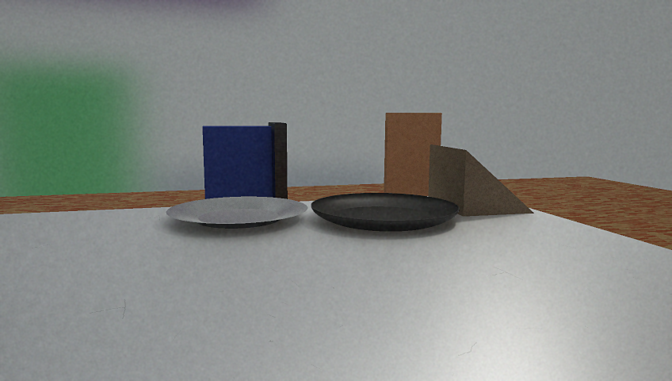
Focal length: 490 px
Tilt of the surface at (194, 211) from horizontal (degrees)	19
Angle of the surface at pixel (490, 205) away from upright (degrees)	0
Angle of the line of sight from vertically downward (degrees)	81
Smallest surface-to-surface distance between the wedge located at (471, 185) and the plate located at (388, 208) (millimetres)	16
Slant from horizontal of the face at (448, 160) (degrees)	90
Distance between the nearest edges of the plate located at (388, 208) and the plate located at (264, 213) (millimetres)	6
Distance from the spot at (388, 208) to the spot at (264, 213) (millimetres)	212
